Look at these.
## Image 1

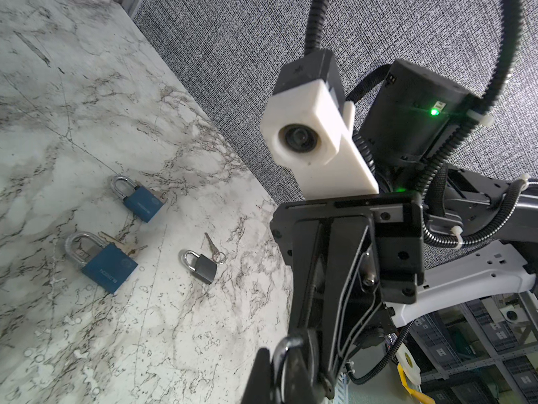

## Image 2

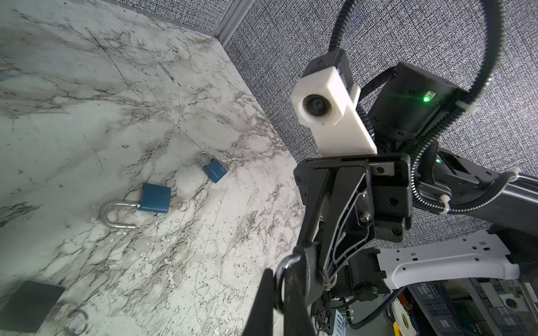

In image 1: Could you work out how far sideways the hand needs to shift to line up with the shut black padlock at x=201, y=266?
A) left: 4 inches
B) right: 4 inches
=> A) left: 4 inches
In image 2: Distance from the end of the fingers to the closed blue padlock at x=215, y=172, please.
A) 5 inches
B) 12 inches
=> B) 12 inches
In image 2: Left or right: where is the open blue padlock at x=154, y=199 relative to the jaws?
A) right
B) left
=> B) left
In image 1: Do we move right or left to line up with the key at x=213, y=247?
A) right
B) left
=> B) left
